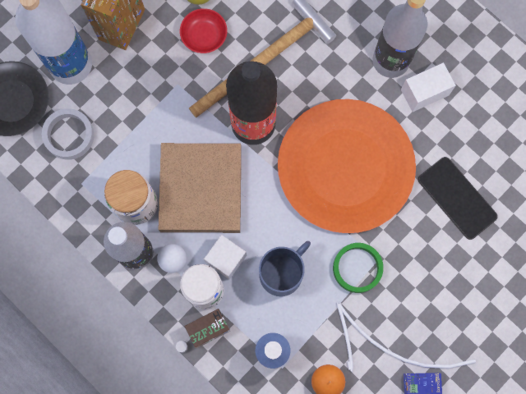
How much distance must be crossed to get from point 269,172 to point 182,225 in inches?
8.03

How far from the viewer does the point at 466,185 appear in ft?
5.383

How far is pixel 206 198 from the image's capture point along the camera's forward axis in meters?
1.608

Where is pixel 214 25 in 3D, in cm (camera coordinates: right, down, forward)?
(-9.8, -34.8, 171.1)

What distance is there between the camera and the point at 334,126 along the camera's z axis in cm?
166.6

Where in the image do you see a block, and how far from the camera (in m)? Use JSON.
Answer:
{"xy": [427, 87], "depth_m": 1.624}

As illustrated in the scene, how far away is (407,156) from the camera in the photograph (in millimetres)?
1641

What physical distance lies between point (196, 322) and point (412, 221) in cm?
45.9

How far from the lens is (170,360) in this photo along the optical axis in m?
2.331

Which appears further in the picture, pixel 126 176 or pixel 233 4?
pixel 233 4

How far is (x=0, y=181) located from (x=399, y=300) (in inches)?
52.50

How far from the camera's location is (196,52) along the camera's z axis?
1680 mm

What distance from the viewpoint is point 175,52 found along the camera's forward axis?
1705mm

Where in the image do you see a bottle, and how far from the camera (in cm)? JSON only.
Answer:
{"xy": [252, 102], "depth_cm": 142.4}

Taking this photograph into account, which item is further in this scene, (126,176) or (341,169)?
(341,169)

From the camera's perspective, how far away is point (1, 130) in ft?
5.439

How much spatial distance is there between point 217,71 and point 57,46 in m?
0.335

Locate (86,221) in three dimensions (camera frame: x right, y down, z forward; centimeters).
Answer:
(-34.3, 4.7, 163.7)

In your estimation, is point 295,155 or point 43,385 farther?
point 43,385
